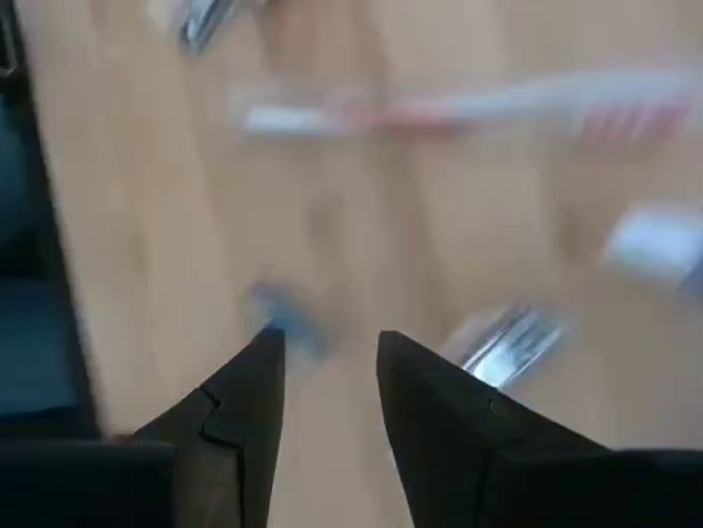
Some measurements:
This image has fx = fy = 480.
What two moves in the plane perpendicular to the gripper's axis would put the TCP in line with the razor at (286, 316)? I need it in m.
Left: 0.015 meters / down: 0.040 meters
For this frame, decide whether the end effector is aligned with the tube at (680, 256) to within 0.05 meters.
No
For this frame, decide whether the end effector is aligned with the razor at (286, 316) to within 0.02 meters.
No
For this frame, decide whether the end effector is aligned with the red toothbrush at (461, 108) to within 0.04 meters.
No
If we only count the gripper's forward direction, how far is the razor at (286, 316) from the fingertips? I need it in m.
0.096 meters
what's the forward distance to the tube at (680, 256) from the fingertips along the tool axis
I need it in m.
0.035 meters
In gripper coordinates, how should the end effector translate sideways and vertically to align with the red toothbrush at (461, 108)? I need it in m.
Right: 0.052 meters / up: 0.049 meters
